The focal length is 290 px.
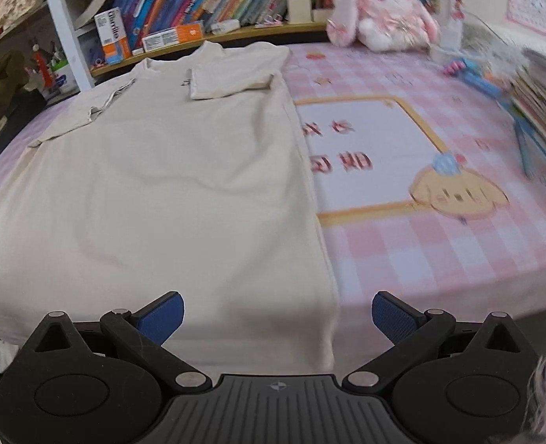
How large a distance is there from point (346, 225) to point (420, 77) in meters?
0.358

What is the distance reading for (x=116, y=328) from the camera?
0.247 ft

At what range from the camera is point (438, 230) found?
20.3cm

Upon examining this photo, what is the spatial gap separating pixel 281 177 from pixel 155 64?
52.8 centimetres

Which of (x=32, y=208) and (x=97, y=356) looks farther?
(x=32, y=208)

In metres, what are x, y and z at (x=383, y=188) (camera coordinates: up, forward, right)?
(0.028, 0.238, 0.094)

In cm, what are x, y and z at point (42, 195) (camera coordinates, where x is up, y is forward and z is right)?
(3.5, 29.4, -30.1)

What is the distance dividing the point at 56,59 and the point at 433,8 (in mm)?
1089

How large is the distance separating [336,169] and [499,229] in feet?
0.517

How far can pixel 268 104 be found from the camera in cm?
33.8

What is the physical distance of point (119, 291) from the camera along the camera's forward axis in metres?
0.192

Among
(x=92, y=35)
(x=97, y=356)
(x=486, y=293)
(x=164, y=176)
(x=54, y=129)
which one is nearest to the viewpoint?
(x=97, y=356)

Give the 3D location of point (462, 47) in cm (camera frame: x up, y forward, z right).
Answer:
(36.2, 43.2, 38.8)

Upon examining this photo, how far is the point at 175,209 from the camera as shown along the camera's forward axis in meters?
0.242

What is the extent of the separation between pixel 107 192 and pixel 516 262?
1.267ft

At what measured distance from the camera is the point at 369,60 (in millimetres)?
459

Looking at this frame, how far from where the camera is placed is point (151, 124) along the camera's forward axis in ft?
1.205

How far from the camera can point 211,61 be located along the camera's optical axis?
0.523m

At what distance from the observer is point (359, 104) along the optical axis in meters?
0.341

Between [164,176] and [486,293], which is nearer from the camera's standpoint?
[486,293]

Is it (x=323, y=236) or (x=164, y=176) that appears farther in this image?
(x=164, y=176)

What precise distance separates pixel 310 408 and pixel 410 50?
2.210ft

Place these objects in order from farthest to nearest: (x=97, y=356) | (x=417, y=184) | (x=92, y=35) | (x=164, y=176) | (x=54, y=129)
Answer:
1. (x=92, y=35)
2. (x=54, y=129)
3. (x=164, y=176)
4. (x=417, y=184)
5. (x=97, y=356)
